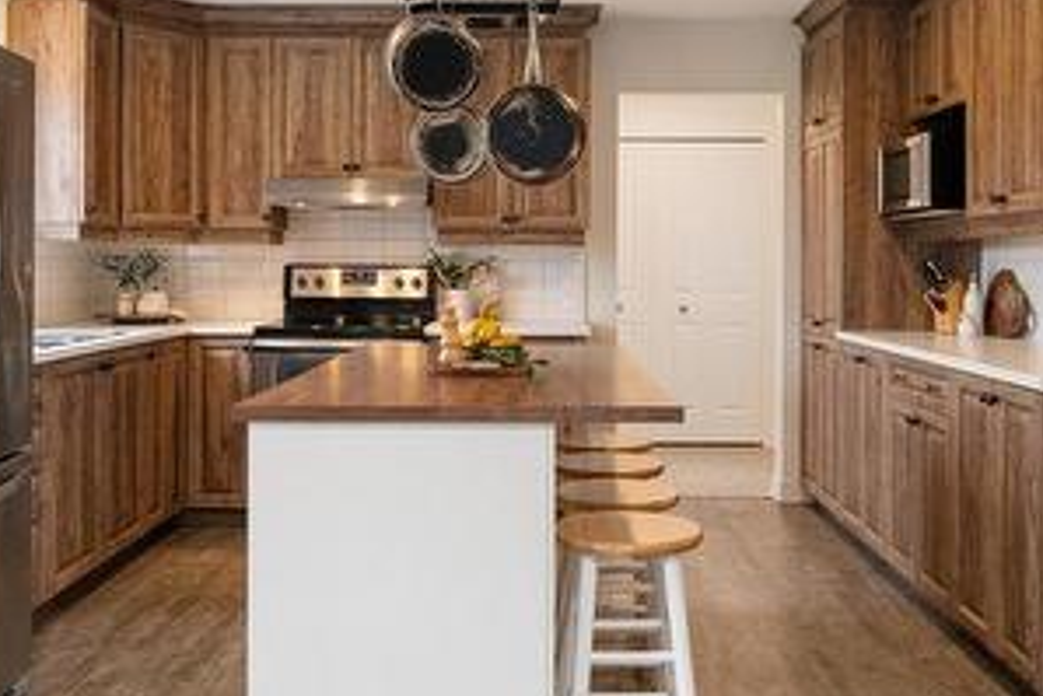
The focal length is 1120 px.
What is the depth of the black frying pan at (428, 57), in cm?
305.5
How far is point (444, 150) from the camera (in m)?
3.373
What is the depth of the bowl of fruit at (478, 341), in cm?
301.7
